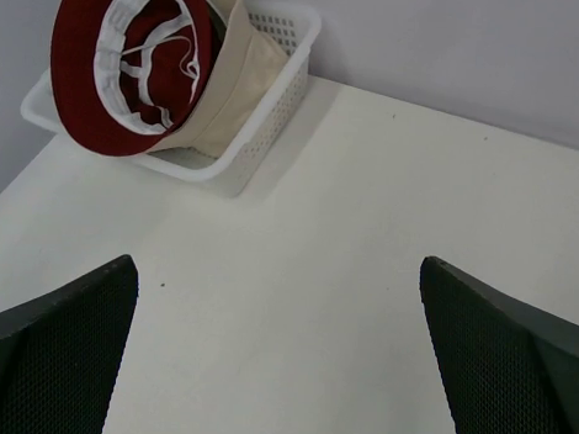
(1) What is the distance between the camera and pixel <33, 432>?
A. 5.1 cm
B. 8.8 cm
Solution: B.
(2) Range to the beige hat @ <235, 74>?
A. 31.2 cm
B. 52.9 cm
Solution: B.
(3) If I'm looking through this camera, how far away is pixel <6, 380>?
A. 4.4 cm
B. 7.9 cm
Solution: B.
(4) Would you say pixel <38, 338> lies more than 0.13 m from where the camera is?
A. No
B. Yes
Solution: A.
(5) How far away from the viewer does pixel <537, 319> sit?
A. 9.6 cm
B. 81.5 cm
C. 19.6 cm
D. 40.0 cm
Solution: A.
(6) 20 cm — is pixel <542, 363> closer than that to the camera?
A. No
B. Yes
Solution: B.
